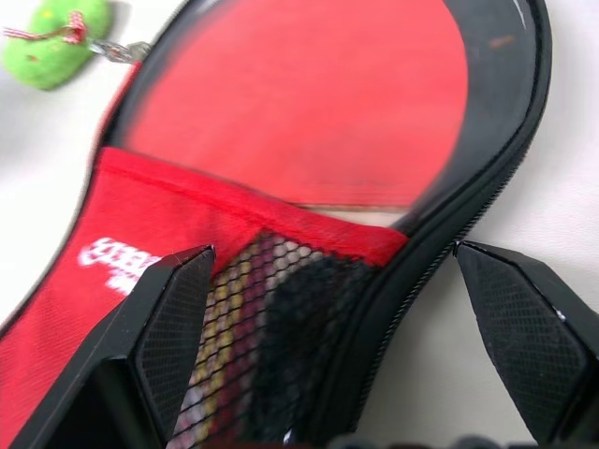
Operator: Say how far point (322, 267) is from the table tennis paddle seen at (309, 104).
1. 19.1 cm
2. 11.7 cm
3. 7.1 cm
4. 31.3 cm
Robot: 3.
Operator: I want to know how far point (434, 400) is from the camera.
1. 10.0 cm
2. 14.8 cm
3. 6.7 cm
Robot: 1.
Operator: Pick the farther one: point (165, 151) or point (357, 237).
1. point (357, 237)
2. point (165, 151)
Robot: 2.
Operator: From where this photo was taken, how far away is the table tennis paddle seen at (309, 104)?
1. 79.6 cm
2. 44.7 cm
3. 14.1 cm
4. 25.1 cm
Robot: 3.
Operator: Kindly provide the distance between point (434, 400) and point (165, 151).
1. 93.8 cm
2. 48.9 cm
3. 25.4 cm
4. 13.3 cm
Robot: 4.
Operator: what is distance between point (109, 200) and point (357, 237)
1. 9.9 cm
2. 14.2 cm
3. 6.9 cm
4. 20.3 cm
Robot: 1.
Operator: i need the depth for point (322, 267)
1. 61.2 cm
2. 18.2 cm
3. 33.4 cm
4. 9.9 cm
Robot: 4.
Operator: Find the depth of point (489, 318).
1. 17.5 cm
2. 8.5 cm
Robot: 2.
